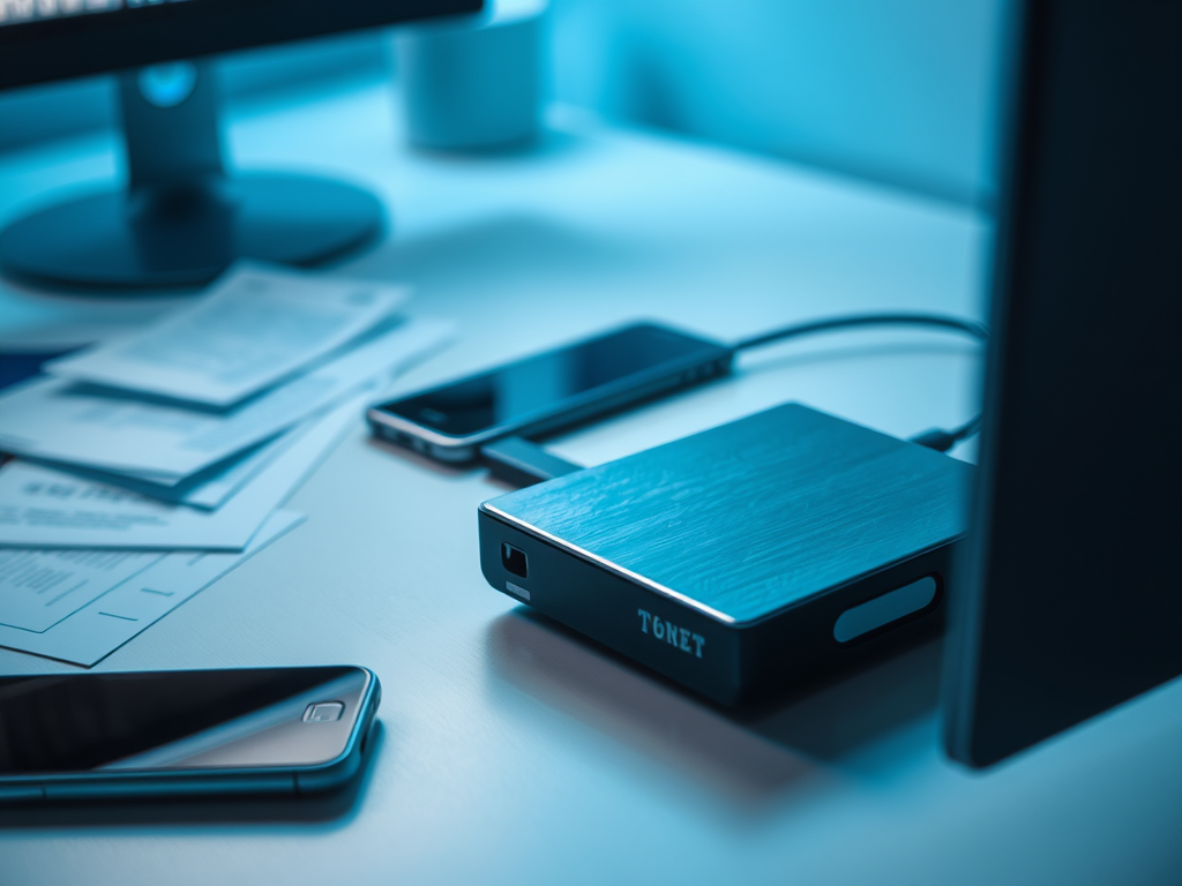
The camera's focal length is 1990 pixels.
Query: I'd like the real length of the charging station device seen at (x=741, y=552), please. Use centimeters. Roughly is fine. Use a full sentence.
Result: Measured end to end, the charging station device seen at (x=741, y=552) is approximately 13 cm.
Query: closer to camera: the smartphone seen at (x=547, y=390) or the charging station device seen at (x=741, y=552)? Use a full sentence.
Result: The nearer to the camera, of the smartphone seen at (x=547, y=390) and the charging station device seen at (x=741, y=552), is the charging station device.
